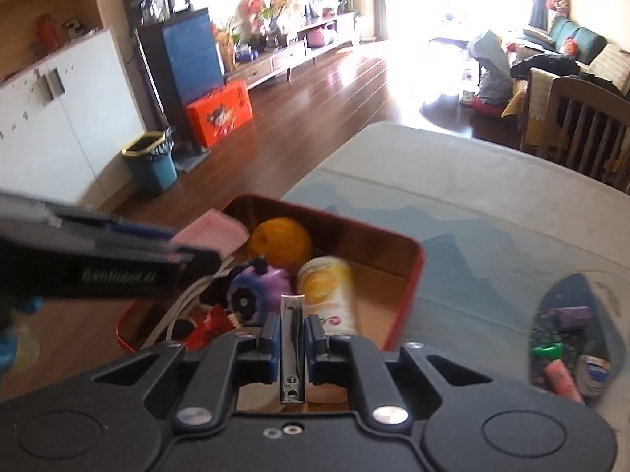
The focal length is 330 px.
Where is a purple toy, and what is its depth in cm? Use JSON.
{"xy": [254, 292], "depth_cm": 23.7}
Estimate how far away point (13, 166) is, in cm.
111.6
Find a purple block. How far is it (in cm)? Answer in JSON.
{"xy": [571, 318], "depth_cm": 21.8}
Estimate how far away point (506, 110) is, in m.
1.50
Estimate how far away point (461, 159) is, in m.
0.42
